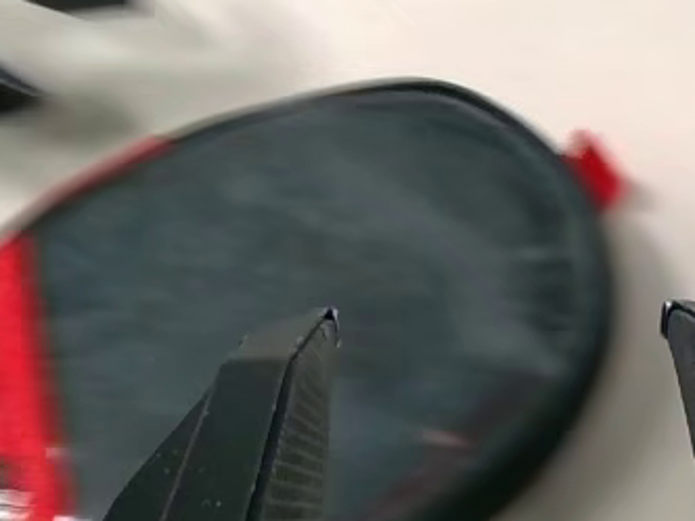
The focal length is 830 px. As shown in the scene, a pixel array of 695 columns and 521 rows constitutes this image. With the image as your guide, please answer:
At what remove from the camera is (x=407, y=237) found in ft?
0.74

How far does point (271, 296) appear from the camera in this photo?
0.741 feet

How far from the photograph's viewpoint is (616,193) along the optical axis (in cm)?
23.7

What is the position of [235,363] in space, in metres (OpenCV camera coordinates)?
(-0.011, 0.010, 0.082)

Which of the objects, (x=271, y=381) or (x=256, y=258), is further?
(x=256, y=258)

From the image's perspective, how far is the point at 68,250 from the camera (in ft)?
0.83

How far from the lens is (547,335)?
0.633ft

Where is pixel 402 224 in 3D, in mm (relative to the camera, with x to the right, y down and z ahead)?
(16, -10, 229)

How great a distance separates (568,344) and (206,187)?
0.408 ft

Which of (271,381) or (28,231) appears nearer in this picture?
(271,381)

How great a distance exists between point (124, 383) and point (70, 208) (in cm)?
7.6

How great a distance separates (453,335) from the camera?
0.20 meters

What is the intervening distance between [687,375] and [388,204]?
5.68 inches

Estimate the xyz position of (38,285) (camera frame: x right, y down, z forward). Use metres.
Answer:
(-0.089, 0.007, 0.247)

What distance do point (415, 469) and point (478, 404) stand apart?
0.02 meters

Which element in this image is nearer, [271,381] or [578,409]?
[271,381]

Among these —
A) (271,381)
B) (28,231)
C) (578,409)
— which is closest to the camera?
(271,381)

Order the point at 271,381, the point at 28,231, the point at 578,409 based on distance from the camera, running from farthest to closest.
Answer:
the point at 28,231 → the point at 578,409 → the point at 271,381

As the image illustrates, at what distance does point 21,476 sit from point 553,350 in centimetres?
13.1

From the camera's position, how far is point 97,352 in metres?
0.23

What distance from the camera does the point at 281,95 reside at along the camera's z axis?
1.032 feet

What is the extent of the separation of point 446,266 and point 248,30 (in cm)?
17.7

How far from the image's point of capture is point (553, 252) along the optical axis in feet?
0.68
